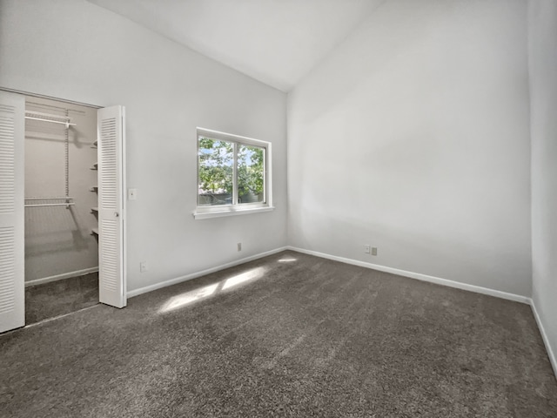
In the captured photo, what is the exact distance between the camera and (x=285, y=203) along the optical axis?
4.85 m

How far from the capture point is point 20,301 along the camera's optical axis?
2.11 m

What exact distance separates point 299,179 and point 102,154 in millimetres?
3051

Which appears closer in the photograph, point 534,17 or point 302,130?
point 534,17

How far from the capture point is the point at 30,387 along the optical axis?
1.49 m

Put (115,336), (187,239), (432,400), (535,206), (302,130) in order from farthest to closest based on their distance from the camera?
(302,130), (187,239), (535,206), (115,336), (432,400)

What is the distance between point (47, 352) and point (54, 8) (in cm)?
288

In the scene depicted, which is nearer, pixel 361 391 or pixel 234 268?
pixel 361 391

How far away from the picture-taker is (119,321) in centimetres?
224

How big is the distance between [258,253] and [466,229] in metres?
2.98

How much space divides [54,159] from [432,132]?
504cm

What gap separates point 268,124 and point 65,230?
347cm

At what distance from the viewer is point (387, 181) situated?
356cm

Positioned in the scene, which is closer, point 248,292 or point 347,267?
point 248,292

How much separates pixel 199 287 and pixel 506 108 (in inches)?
159

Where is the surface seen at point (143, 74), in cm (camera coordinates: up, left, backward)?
(152, 153, -279)

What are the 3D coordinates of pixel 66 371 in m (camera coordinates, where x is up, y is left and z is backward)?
(-1.07, 1.40, -1.62)

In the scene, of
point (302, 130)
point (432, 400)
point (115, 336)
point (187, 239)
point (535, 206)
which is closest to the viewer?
point (432, 400)

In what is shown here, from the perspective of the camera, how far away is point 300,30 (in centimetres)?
354

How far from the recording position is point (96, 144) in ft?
11.6

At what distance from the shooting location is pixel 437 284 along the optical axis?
3.16 metres

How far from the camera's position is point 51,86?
7.25 ft

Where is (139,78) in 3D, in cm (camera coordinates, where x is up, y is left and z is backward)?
(146, 156, -277)
